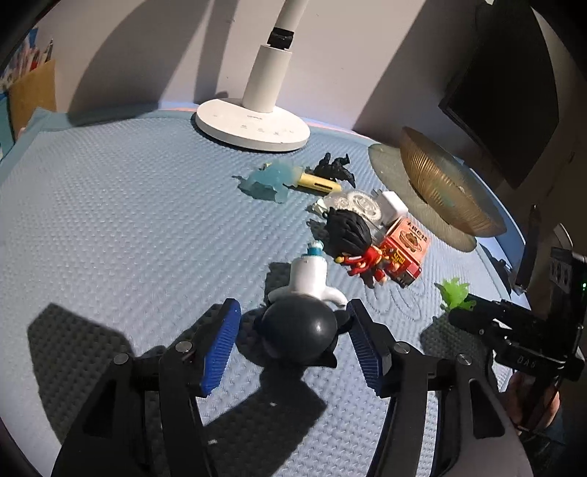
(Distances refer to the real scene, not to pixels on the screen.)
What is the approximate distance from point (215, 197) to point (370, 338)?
0.488ft

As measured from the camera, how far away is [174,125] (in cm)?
21.3

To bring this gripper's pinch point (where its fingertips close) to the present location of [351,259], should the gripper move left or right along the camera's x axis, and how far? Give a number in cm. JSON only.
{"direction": "right", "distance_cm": 4.7}

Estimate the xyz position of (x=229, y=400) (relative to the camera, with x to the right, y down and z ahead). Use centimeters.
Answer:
(-3.1, 7.7, 8.9)

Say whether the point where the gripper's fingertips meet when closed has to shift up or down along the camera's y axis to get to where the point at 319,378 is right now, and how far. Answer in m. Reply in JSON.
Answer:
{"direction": "down", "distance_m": 0.041}

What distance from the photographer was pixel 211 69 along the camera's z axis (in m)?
0.25

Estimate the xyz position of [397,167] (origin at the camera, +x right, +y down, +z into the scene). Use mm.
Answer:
(194, -141, 359)

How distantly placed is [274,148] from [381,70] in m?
0.31

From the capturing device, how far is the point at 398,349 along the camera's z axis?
7.2 cm

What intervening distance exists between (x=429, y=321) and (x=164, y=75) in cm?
46.2

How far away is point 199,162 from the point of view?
19.0 centimetres

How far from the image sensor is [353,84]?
1.098 ft

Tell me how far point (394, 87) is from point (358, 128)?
13.0cm

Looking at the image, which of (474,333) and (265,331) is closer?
(265,331)

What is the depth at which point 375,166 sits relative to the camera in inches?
12.43

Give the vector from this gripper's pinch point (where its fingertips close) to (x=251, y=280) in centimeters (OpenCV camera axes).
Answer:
(-2.4, -1.3, 0.7)

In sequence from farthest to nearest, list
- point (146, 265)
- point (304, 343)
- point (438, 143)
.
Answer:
point (438, 143), point (146, 265), point (304, 343)

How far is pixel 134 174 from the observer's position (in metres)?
0.15

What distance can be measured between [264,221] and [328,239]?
2.14 inches

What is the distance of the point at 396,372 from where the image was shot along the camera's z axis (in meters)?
0.06

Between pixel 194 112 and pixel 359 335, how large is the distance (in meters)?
0.32

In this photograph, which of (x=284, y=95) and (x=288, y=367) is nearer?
(x=288, y=367)

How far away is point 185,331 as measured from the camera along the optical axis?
0.10m

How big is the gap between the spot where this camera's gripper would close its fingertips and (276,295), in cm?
1.4

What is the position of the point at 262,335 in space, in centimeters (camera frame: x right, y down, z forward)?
(-1.4, 4.3, 10.1)

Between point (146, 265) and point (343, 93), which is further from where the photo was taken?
point (343, 93)

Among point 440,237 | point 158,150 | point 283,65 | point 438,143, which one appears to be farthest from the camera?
point 438,143
